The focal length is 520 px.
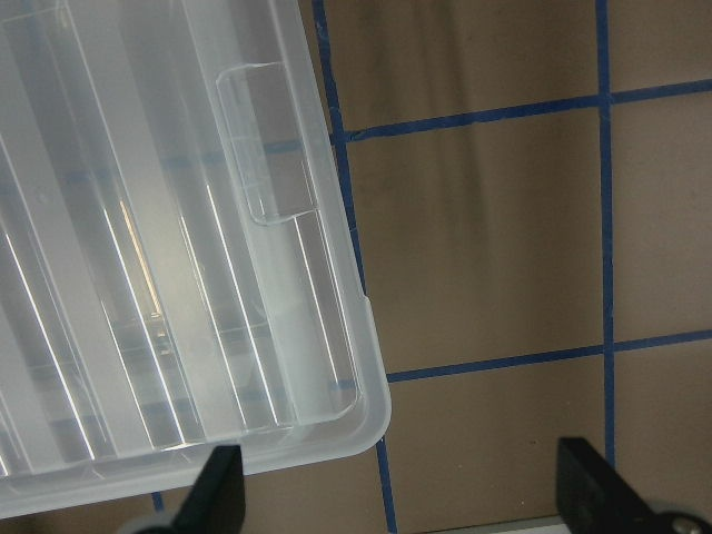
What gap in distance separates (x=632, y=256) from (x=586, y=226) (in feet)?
0.181

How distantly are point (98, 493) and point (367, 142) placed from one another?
0.339 m

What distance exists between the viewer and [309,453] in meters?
0.334

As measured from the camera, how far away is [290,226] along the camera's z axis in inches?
13.36

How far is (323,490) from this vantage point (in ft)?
1.812

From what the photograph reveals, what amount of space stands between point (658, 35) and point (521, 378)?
33.6cm

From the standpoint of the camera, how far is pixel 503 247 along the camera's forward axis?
1.599ft

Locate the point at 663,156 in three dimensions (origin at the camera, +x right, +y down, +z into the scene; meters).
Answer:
(0.277, -0.101, 0.468)

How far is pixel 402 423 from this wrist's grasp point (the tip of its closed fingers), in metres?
0.388

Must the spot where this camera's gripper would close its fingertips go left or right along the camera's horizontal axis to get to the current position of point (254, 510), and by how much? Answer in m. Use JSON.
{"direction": "left", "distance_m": 0.124}

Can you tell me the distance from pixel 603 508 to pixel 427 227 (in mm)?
376

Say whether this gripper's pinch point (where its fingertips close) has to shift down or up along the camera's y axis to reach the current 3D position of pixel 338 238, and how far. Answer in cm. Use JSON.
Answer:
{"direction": "up", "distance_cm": 7.5}

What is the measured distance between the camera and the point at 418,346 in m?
0.512

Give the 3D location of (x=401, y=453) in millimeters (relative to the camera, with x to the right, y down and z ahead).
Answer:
(45, 195, 542)

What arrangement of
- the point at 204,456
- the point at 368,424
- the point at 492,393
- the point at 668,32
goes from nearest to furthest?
the point at 368,424 → the point at 204,456 → the point at 668,32 → the point at 492,393

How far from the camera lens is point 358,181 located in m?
0.470

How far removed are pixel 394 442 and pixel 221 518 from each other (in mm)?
439

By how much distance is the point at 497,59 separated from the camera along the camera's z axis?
44.6cm

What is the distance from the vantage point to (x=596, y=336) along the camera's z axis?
511 mm

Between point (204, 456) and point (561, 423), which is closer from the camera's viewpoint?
point (204, 456)

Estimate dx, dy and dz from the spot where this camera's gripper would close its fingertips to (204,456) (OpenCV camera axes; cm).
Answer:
(-12.1, 7.7, 20.7)

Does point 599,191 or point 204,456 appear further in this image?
point 599,191

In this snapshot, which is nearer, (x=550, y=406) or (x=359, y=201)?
(x=359, y=201)

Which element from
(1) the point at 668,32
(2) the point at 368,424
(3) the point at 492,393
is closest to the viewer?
(2) the point at 368,424

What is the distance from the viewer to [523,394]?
0.527 metres

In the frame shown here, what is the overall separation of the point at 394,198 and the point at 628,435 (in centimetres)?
35.1

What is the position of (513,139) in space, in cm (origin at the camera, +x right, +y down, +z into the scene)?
(13.9, -11.4, 46.3)
